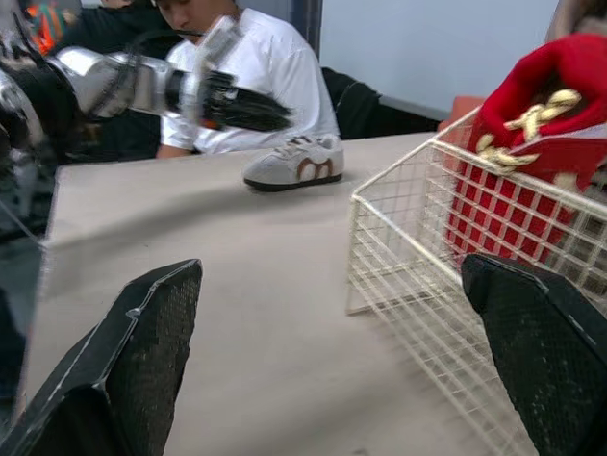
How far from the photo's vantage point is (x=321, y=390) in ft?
0.80

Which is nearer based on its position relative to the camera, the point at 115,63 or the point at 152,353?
the point at 152,353

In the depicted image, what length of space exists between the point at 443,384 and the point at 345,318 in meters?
0.09

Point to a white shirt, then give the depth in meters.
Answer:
(256, 63), 0.897 meters

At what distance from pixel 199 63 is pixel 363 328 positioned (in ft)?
1.03

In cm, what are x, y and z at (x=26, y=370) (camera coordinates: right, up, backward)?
(-18.6, -9.6, -24.9)

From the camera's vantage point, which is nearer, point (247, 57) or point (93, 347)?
point (93, 347)

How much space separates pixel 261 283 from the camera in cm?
33.7

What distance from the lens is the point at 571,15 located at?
0.24 meters

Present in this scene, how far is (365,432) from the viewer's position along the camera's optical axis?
218 mm

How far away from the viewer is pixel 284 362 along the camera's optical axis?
26.1 centimetres

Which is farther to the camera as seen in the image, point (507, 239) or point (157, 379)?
point (507, 239)

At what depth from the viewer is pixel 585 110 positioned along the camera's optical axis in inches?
7.14

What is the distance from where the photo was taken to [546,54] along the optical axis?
18.9 centimetres

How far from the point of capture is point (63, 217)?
435 millimetres

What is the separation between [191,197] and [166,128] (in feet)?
1.57

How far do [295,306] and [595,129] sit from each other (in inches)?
8.99

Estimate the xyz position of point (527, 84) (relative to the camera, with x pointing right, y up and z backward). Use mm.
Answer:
(121, 78, -202)
